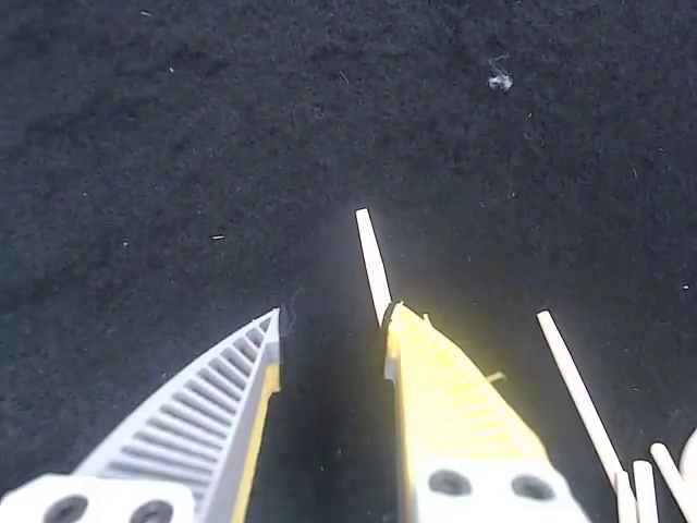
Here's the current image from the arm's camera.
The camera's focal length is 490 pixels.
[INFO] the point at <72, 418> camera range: 13 centimeters
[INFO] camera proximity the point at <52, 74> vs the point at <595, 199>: the point at <52, 74>
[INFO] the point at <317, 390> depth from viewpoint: 15 centimeters
